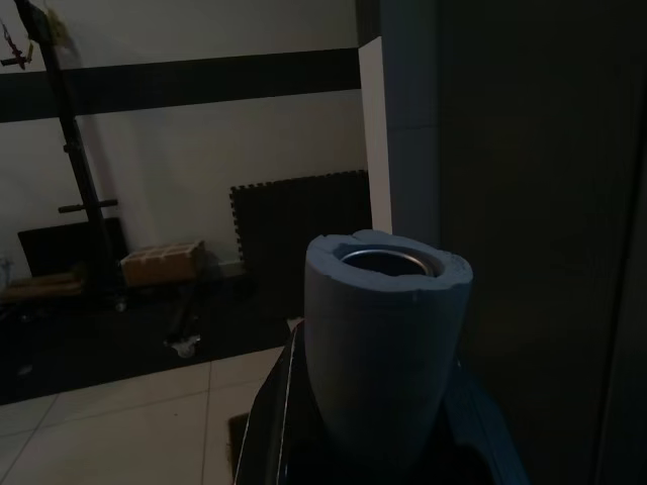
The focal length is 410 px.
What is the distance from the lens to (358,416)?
6.3 centimetres

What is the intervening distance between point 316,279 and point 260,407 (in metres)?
0.030

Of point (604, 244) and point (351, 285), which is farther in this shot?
point (604, 244)

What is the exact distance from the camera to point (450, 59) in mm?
812

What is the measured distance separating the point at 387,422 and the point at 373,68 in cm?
91.8

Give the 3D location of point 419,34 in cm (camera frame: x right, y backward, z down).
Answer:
(19.6, -84.8, -41.7)

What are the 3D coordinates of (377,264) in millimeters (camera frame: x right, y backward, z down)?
(10, -75, 5)

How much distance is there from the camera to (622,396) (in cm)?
52.7

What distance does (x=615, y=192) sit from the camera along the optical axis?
0.486m

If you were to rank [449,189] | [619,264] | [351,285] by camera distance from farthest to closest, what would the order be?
[449,189], [619,264], [351,285]

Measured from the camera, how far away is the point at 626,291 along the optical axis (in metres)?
0.494

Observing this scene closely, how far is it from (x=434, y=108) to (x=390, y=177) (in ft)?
0.571

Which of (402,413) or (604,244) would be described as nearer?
(402,413)

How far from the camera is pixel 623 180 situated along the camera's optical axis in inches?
18.61

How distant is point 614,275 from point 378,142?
54.7 centimetres

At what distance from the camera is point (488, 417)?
0.067 meters

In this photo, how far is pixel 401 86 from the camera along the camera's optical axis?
86.8 cm

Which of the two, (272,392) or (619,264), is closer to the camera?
(272,392)

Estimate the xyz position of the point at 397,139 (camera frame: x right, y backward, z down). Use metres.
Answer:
(0.160, -0.895, -0.212)

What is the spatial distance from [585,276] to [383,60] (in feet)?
1.826

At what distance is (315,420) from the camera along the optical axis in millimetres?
66

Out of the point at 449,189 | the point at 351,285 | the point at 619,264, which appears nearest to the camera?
the point at 351,285

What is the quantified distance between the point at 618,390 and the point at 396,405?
623 mm
